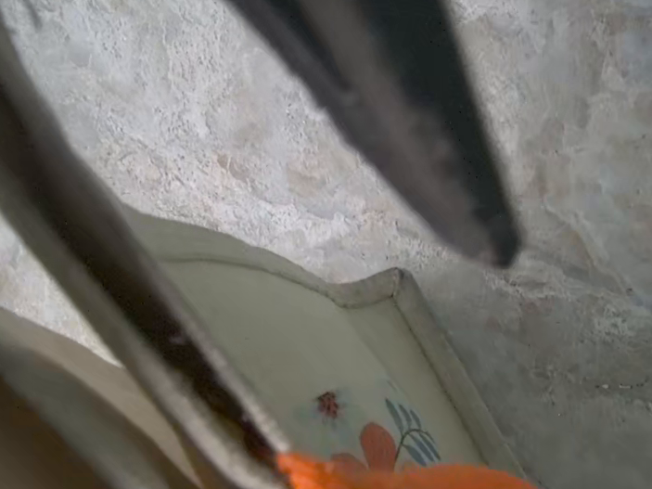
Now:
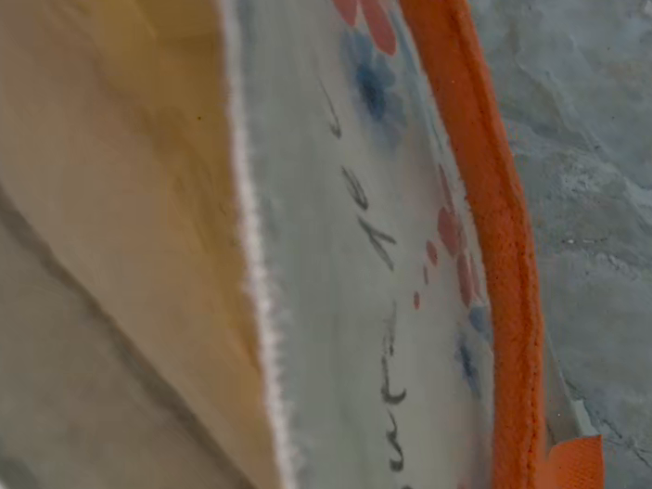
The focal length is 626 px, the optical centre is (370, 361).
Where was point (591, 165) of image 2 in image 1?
[624, 309]
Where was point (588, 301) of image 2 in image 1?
[626, 450]
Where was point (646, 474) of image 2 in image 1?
out of view
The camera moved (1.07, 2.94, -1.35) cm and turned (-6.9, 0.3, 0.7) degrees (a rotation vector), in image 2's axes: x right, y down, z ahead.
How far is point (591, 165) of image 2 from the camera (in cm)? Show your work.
Match in image 1: (624, 309)
Lens distortion: small, but non-square pixels can throw off triangulation
Estimated depth ≈ 31.0 cm
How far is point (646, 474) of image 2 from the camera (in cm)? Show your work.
Match in image 1: out of view, so can't triangulate
Estimated depth ≈ 29.7 cm
